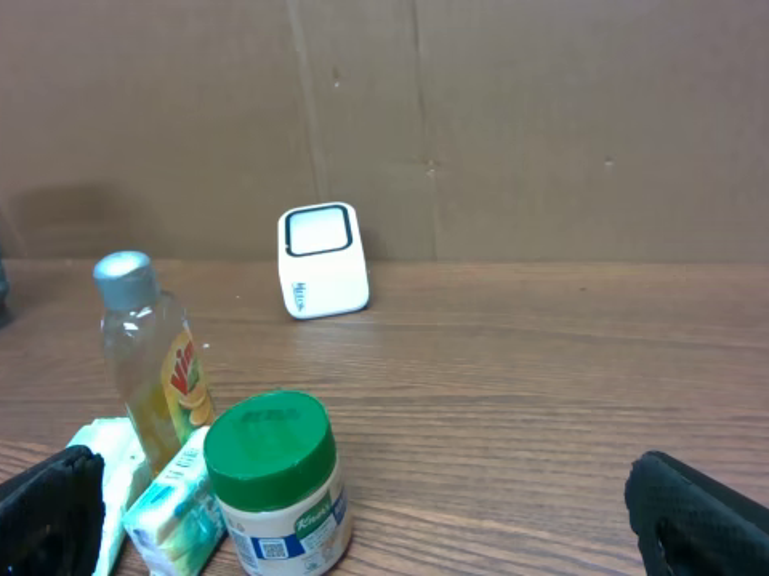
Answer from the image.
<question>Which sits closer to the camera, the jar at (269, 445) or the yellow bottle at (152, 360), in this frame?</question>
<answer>The jar.</answer>
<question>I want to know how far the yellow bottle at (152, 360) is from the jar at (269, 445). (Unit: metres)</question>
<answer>0.099 m.</answer>
